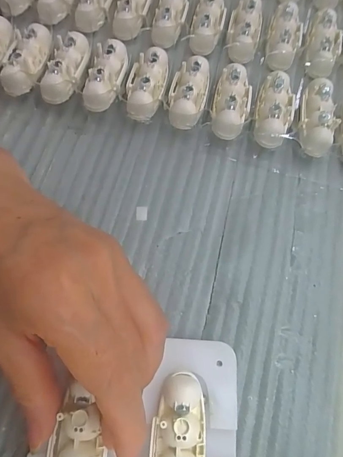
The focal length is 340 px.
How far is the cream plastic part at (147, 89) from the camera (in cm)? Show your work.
Opposite edges: (157, 46), (135, 120)
True size ≈ 5.5 cm
Apparent size = √((157 - 135)² + (120 - 46)²) = 77 px
Depth = focal length × true size / apparent size = 340 × 5.5 / 77 = 24.3 cm
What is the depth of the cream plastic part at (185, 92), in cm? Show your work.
Opposite edges: (197, 55), (180, 129)
True size ≈ 5.3 cm
Apparent size = √((197 - 180)² + (129 - 55)²) = 76 px
Depth = focal length × true size / apparent size = 340 × 5.3 / 76 = 23.7 cm
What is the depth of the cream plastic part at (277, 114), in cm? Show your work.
Opposite edges: (279, 70), (270, 148)
True size ≈ 5.6 cm
Apparent size = √((279 - 270)² + (148 - 70)²) = 79 px
Depth = focal length × true size / apparent size = 340 × 5.6 / 79 = 24.1 cm
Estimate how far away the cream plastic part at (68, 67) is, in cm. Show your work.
Opposite edges: (78, 32), (52, 104)
True size ≈ 5.5 cm
Apparent size = √((78 - 52)² + (104 - 32)²) = 77 px
Depth = focal length × true size / apparent size = 340 × 5.5 / 77 = 24.3 cm
